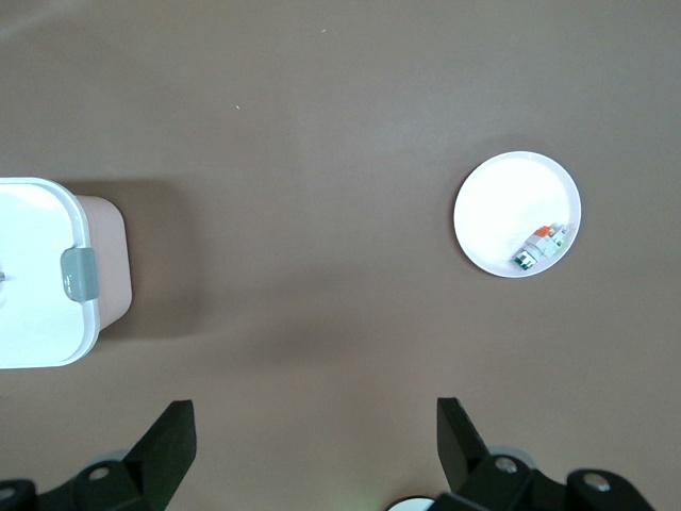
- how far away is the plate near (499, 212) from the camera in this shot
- 24.2in
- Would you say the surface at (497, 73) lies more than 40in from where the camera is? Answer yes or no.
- no
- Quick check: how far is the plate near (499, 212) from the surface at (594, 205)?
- 5.6in
